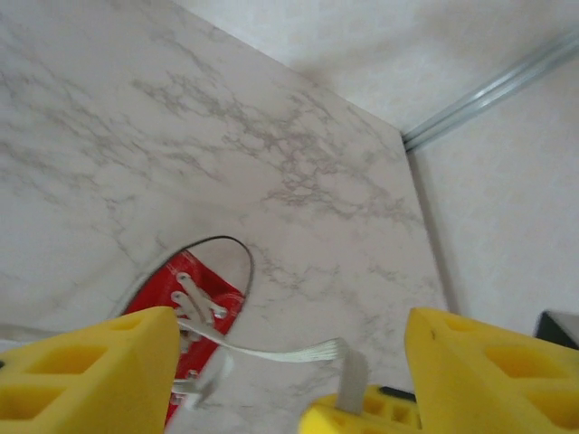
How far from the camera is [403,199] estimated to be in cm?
67.6

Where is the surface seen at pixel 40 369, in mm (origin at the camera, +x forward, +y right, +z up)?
(66, -47, -29)

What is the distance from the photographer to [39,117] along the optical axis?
0.310 m

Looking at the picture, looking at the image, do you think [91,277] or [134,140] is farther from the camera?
[134,140]

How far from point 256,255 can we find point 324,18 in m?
0.369

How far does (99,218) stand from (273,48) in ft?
1.298

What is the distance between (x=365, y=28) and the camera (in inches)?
21.40

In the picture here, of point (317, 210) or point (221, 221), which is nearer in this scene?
point (221, 221)

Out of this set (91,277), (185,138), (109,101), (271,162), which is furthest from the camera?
(271,162)

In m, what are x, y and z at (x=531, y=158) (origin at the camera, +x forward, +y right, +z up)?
(0.614, 0.426, 0.100)

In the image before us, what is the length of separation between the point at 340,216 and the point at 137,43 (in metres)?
0.347

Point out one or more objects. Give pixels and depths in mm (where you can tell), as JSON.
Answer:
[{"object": "shoe", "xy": [194, 298], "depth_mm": 290}, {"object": "lace", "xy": [271, 354]}]

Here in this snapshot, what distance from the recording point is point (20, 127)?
29.7cm

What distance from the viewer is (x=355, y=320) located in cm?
46.1

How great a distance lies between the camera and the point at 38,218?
0.280 m

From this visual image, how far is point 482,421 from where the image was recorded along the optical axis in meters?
0.061

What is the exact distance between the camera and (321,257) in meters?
0.469
